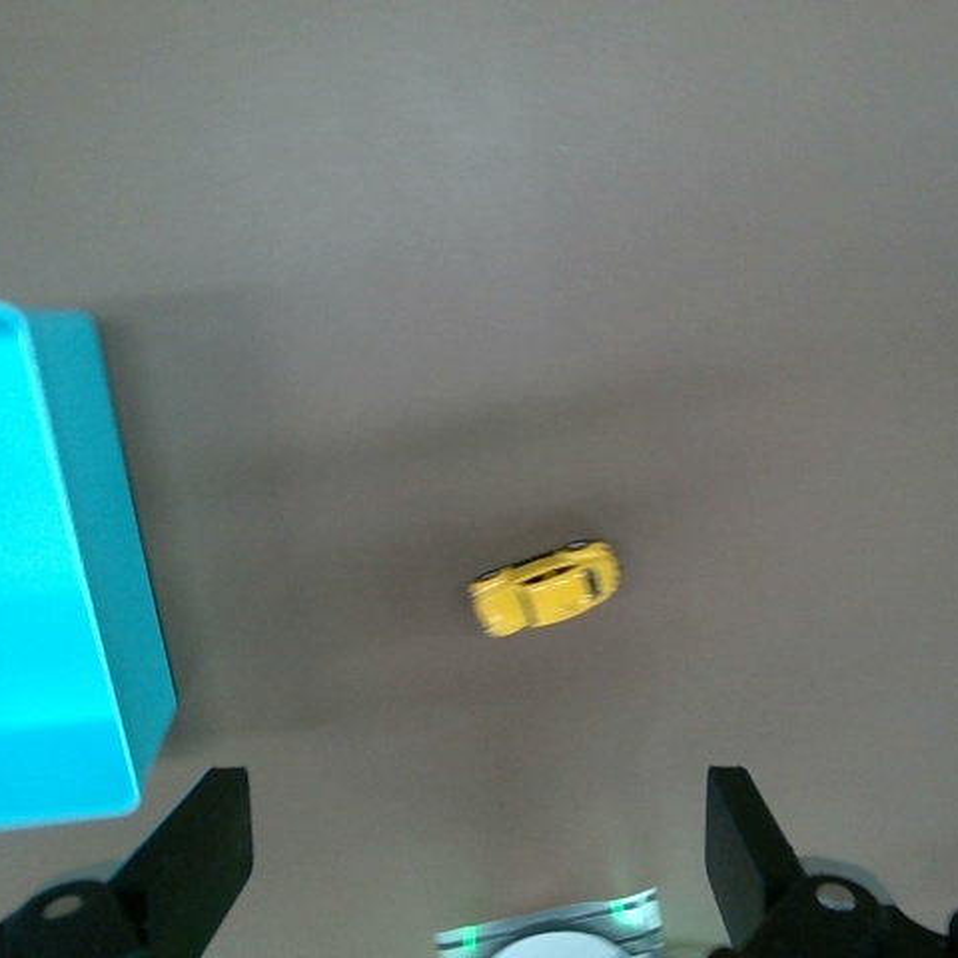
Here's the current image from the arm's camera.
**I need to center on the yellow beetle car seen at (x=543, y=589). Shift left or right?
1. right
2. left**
1

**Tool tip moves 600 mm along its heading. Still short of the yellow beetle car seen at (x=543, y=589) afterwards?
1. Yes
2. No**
2

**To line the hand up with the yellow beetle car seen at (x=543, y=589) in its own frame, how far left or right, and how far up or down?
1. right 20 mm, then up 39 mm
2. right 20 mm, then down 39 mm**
2

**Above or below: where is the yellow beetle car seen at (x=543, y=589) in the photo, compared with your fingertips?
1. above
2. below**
1

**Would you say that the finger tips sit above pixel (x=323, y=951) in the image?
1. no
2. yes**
2

